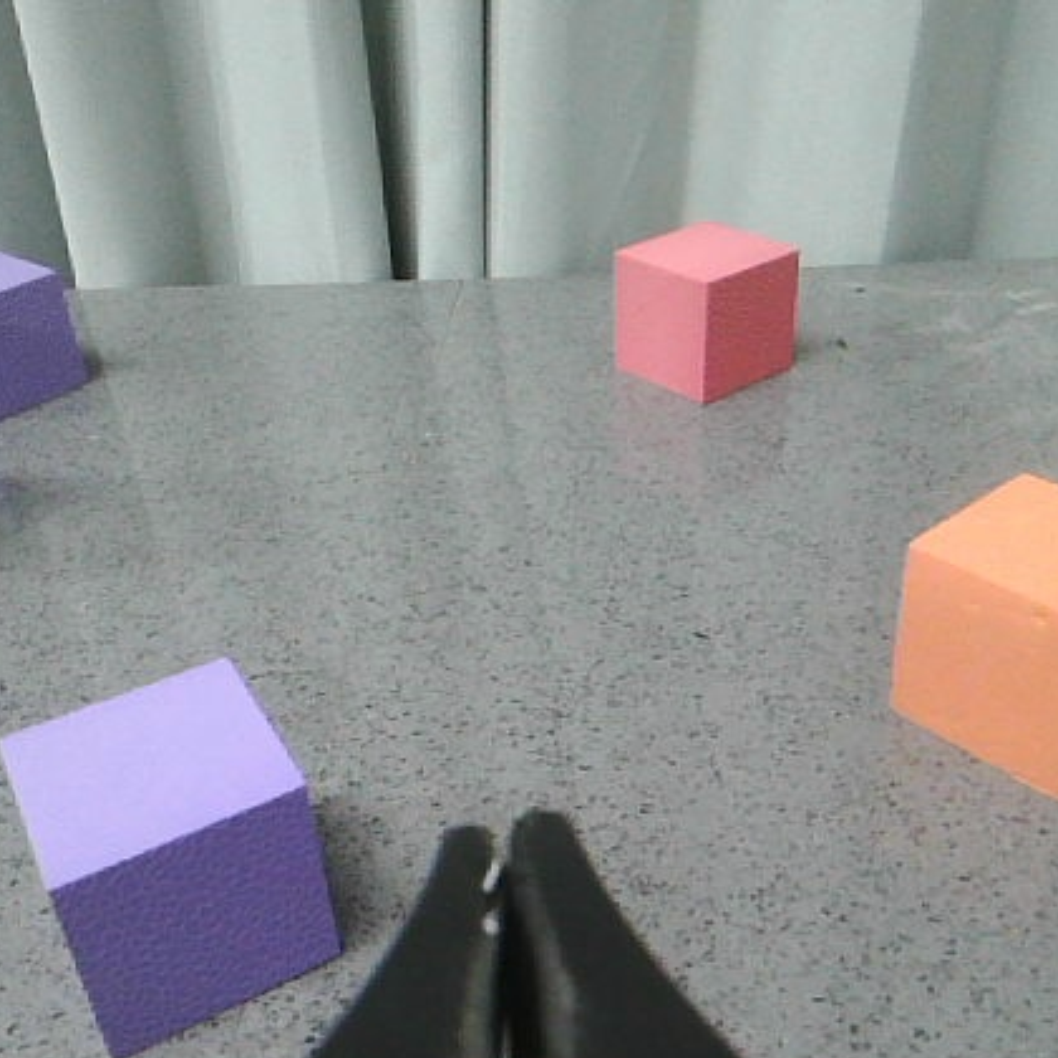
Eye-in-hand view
What would you say the width of the pink cube near (711,288) is? 83 millimeters
distance from the block near (1051,603) to the pink cube near (711,288)? 262 millimeters
If you measured from the camera, would the pink cube near (711,288) or the block near (1051,603) be closer? The block
